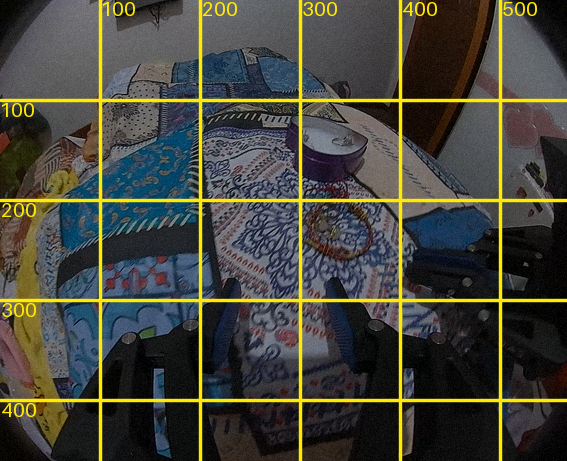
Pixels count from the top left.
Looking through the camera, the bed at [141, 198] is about 18.8 cm away.
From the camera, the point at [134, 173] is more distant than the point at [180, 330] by 13.5 cm.
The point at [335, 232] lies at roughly 17.8 cm from the camera.
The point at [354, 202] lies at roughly 20.3 cm from the camera.
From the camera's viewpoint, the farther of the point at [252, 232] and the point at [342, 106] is the point at [342, 106].
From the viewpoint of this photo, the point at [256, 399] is 9.6 cm away.
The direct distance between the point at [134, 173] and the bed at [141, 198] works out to 5.2 cm.
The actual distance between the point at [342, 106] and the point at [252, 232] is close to 34.9 cm.
